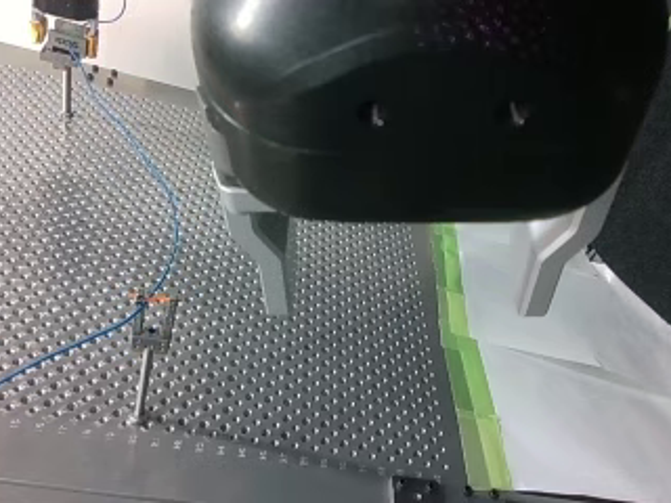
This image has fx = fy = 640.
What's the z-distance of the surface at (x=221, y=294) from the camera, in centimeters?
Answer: Roughly 75.0 centimeters.
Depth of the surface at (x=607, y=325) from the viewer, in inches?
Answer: Roughly 36.1 inches.
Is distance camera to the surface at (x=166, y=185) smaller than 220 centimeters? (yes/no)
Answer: Yes.
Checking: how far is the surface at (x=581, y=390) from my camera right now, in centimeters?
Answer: Roughly 79.6 centimeters.
